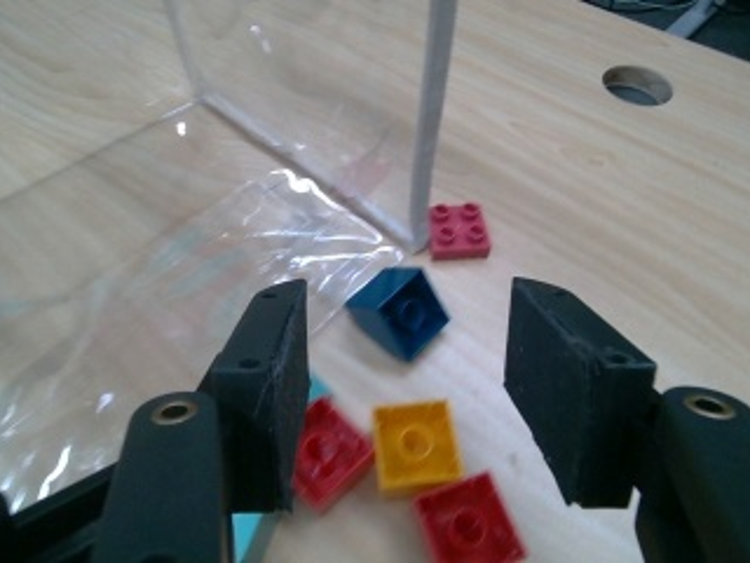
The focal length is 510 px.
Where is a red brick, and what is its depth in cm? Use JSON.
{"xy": [326, 451], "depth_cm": 20.0}
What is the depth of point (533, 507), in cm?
20.5
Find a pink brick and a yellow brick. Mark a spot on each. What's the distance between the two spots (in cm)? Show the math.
Pink brick: pixel (460, 231), depth ≈ 27.8 cm
Yellow brick: pixel (416, 444), depth ≈ 20.1 cm
Difference in the image plane ≈ 9.8 cm
Depth difference = 27.8 - 20.1 = 7.7 cm
Straight-line distance = sqrt(difference in the image plane^2 + depth difference^2) = sqrt(9.8^2 + 7.7^2) = 12.5 cm
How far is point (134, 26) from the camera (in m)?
0.41
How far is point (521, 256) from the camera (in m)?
0.28
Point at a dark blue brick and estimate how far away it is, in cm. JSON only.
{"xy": [401, 310], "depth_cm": 23.0}
